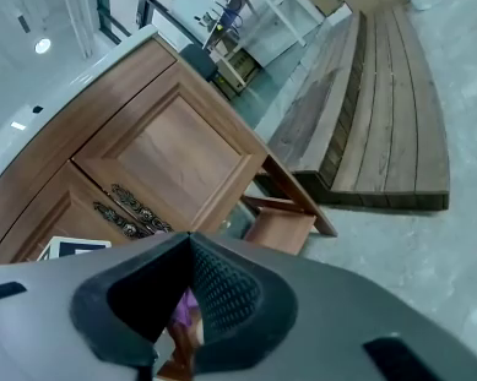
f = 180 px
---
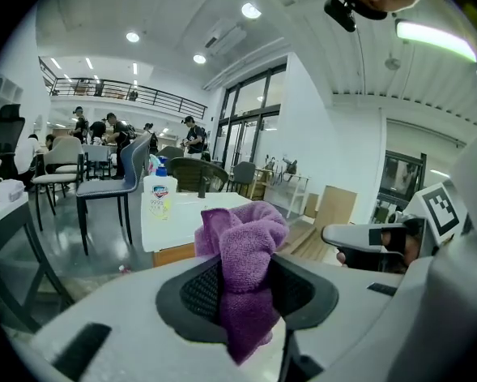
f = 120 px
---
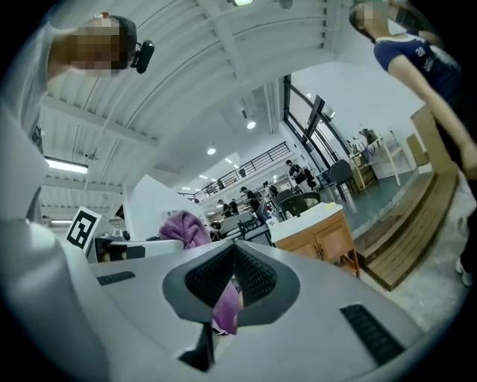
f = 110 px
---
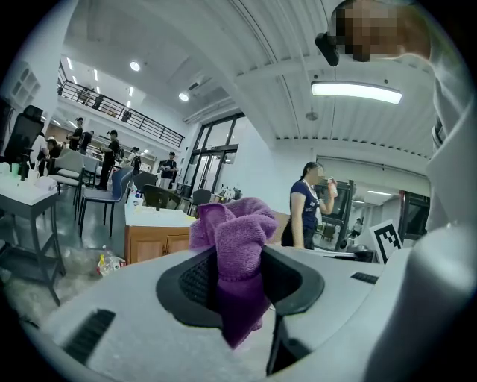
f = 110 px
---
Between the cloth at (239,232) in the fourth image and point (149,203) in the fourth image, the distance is 1.501 metres.
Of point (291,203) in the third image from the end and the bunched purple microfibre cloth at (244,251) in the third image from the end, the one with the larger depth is point (291,203) in the third image from the end.
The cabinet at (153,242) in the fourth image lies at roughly 0.662 metres from the camera.
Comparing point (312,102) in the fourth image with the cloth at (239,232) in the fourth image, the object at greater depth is point (312,102) in the fourth image.
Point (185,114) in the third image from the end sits 4.644 metres from the camera.
